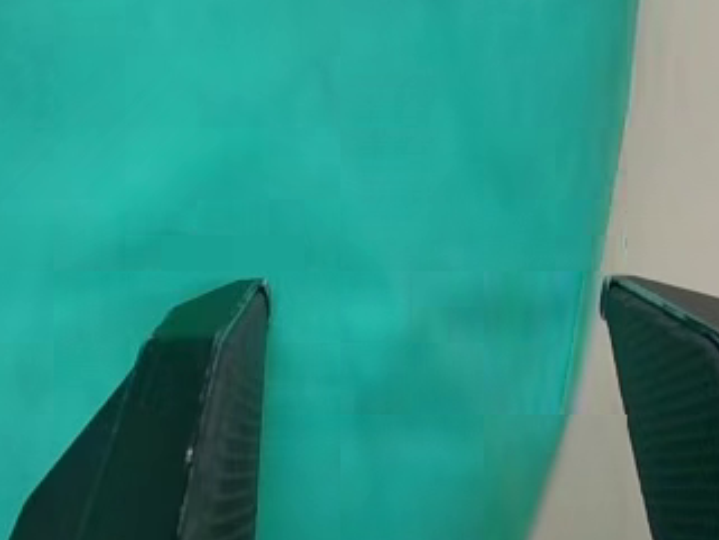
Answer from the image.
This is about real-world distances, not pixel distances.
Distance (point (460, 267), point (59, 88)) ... 5.4 cm.
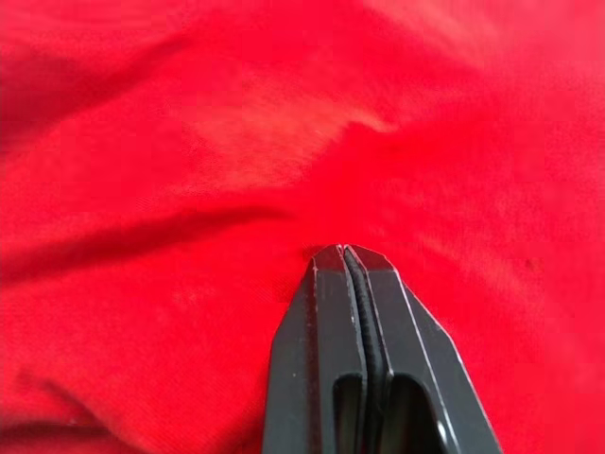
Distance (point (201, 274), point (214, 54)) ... 6.6 cm.
